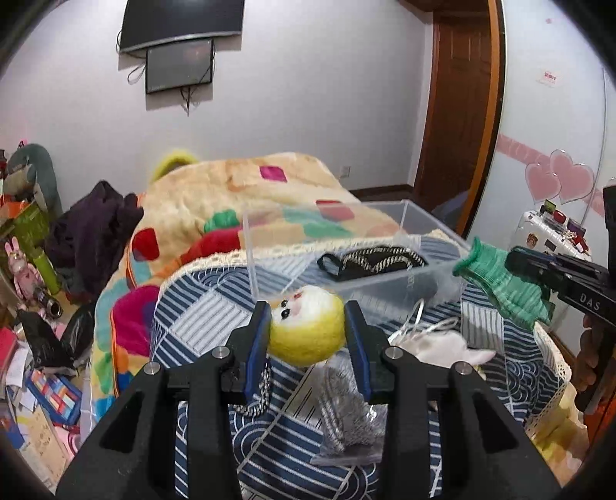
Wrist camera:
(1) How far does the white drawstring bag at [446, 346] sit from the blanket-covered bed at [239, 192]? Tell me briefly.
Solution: Best guess: 628mm.
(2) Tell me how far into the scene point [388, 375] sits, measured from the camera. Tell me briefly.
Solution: Maybe 68mm.
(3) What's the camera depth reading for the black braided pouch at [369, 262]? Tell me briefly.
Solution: Roughly 261mm from the viewpoint.
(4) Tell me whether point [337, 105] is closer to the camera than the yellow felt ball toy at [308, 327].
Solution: no
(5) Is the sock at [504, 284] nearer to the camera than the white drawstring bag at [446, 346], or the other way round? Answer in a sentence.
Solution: The white drawstring bag sits closer.
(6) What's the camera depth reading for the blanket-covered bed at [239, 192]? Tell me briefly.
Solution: Roughly 640mm from the viewpoint.
